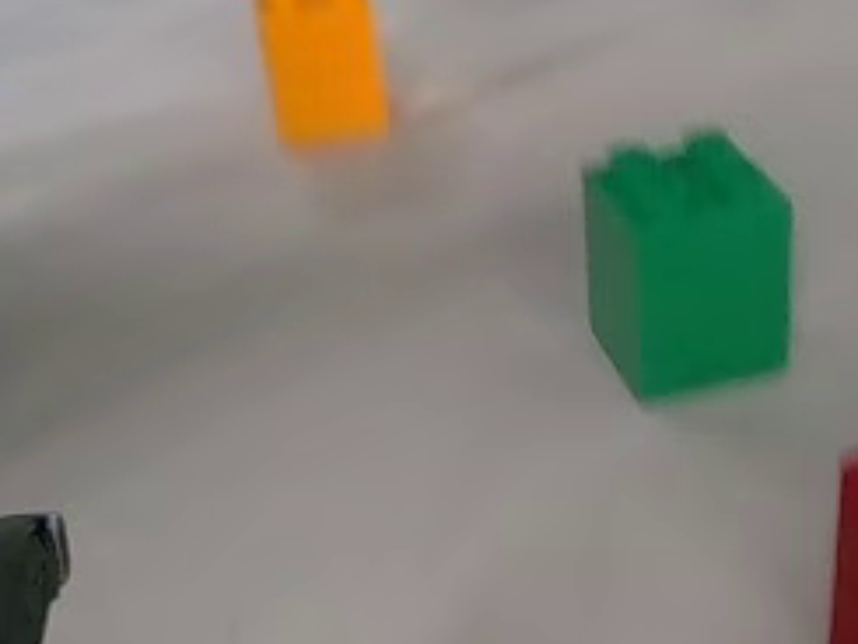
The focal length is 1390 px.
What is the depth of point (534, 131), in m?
0.38
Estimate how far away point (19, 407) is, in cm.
29.5
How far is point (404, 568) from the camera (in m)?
0.24
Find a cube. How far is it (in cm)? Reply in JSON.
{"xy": [691, 232], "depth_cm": 25.2}
